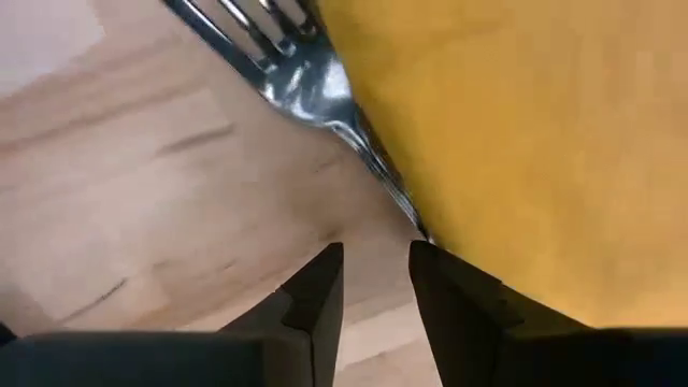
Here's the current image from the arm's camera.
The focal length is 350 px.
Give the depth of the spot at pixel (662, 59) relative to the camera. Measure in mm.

Approximately 91 mm.

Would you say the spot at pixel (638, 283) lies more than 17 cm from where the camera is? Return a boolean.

false

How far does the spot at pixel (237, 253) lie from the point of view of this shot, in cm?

Roughly 11.2 cm.

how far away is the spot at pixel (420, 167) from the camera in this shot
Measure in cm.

Around 10.2 cm.

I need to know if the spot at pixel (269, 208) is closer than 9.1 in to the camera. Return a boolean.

true

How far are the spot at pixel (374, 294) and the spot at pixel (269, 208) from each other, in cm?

approx 4.8 cm

